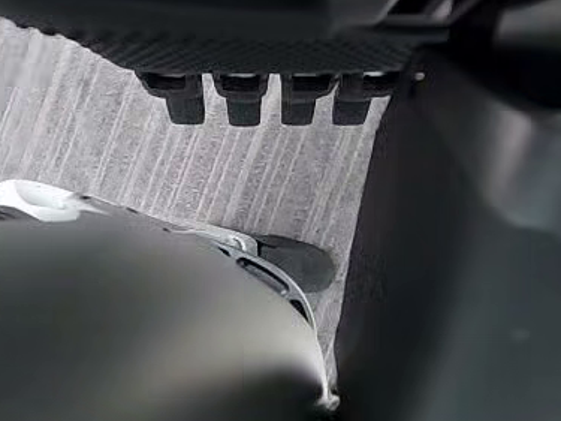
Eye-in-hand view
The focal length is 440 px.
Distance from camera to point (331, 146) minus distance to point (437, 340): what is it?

59.0 centimetres.

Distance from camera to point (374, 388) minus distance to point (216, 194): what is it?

-58.3 centimetres.

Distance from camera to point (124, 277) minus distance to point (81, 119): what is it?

-59.1 centimetres.

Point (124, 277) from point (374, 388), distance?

4.5 centimetres.

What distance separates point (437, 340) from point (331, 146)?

60.3 centimetres.

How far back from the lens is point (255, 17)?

5.7 centimetres.

